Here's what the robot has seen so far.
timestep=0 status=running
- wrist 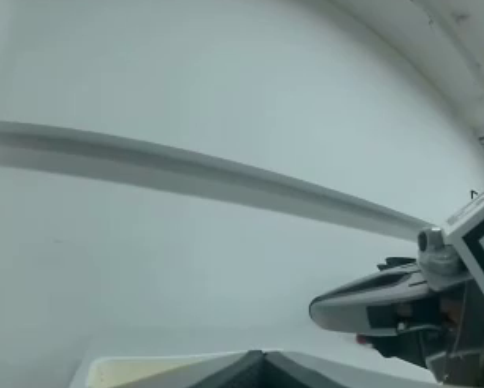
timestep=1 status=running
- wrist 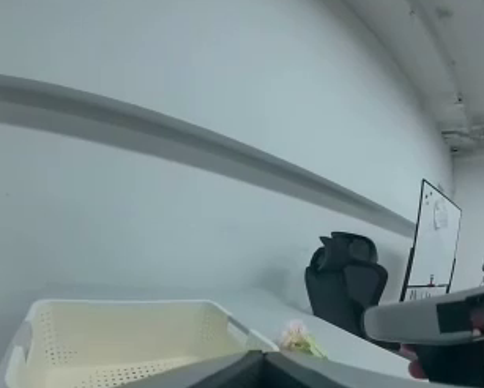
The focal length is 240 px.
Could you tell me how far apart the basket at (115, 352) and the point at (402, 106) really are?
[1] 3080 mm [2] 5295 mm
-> [1] 3080 mm
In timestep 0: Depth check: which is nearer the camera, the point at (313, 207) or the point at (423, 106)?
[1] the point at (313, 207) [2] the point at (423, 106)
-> [1] the point at (313, 207)
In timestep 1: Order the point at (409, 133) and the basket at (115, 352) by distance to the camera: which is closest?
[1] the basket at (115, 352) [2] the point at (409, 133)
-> [1] the basket at (115, 352)
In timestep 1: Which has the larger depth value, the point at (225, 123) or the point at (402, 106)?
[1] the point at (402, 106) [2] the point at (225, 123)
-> [1] the point at (402, 106)
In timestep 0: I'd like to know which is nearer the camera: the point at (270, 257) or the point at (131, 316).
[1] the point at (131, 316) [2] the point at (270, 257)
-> [1] the point at (131, 316)
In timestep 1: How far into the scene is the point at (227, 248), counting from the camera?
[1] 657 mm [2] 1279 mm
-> [2] 1279 mm
